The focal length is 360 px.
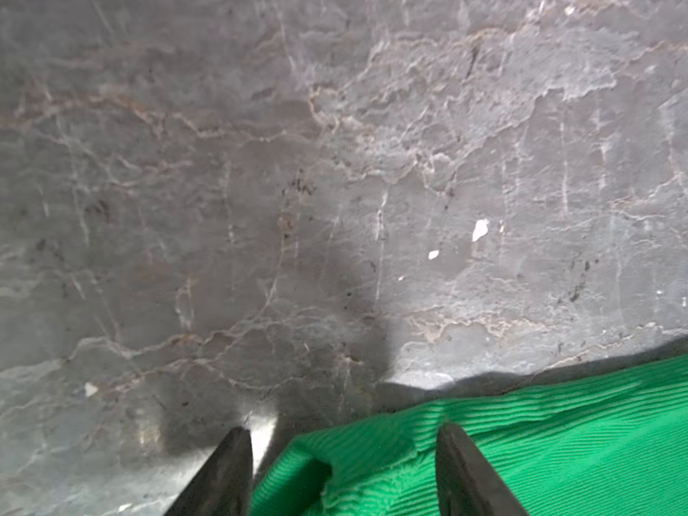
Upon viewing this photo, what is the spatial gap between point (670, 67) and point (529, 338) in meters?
0.094

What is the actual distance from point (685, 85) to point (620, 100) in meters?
0.027

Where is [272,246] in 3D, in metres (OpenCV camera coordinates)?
(-0.018, -0.003, 0.094)

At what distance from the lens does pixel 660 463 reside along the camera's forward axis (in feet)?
0.477

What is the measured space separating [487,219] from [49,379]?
0.397 feet

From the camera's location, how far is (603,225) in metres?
0.120

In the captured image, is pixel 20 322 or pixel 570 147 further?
pixel 570 147

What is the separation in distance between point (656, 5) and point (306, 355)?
14.6cm

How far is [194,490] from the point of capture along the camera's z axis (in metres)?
0.069

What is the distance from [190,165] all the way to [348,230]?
0.042 m

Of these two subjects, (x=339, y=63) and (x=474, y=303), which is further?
(x=474, y=303)

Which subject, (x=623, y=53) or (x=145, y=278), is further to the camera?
(x=623, y=53)

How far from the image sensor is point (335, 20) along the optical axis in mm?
88

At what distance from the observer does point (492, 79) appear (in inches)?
3.98

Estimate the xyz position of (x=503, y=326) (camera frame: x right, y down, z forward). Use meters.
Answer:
(0.051, 0.020, 0.117)

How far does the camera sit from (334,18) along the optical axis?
88 millimetres

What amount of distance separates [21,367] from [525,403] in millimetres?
141

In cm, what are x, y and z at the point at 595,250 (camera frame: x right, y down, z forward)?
(8.4, -0.2, 12.1)

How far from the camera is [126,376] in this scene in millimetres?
91

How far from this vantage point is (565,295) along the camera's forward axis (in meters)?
0.122

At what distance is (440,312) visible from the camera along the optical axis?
0.110 meters
